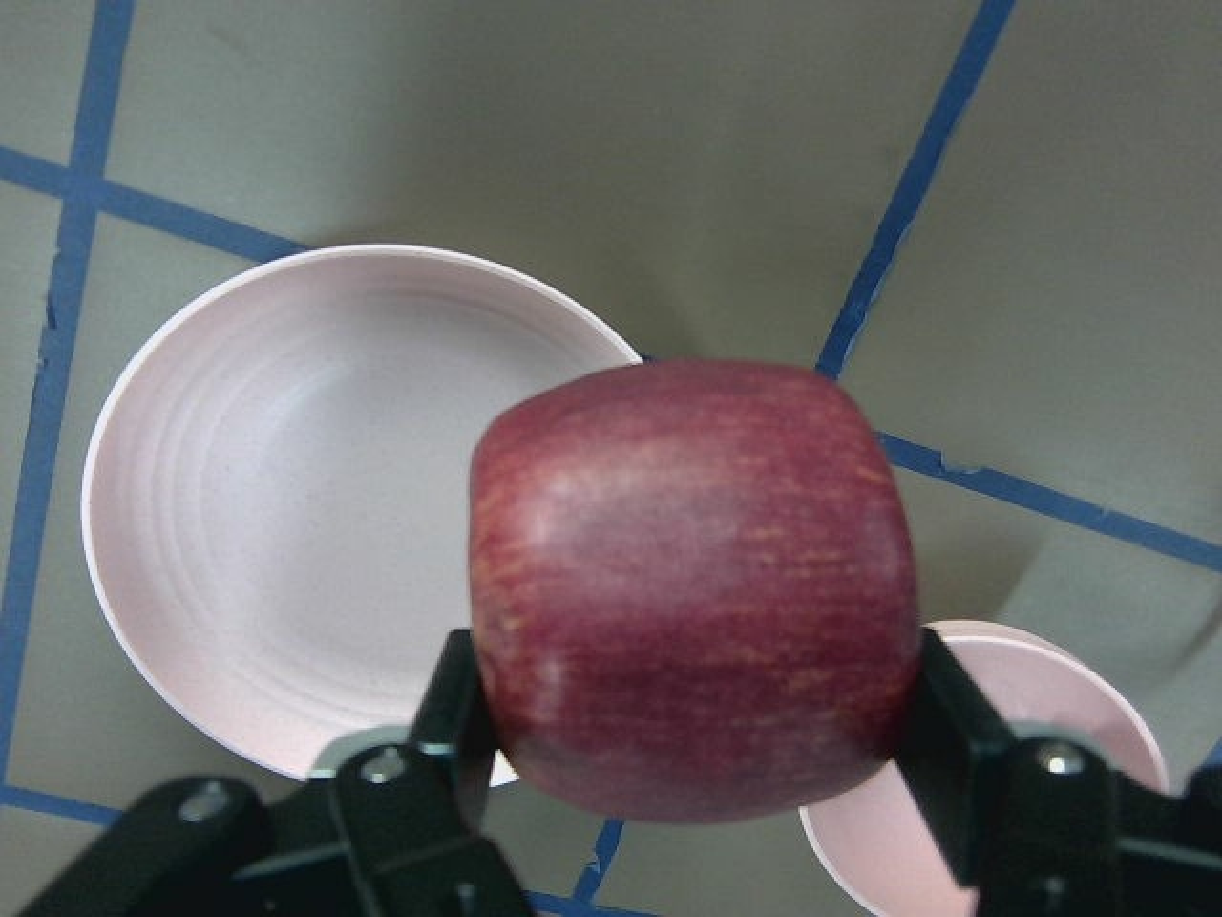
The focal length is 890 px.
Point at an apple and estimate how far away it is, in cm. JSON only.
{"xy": [697, 625], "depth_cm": 12.0}
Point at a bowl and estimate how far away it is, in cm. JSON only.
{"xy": [273, 491], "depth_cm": 30.3}
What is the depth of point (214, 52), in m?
0.26
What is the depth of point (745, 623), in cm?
12.0
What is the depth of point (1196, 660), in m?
0.37
